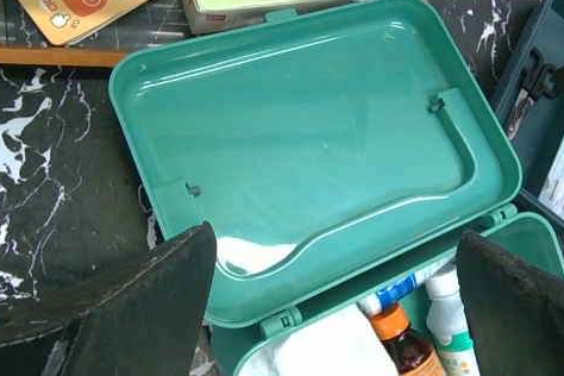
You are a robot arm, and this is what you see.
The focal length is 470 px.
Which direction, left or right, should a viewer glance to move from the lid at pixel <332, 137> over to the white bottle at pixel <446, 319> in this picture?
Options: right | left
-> right
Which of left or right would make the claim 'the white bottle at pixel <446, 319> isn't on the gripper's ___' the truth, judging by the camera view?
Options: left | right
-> left
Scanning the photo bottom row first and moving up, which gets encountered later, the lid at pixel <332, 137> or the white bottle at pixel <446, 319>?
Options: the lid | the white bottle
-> the lid
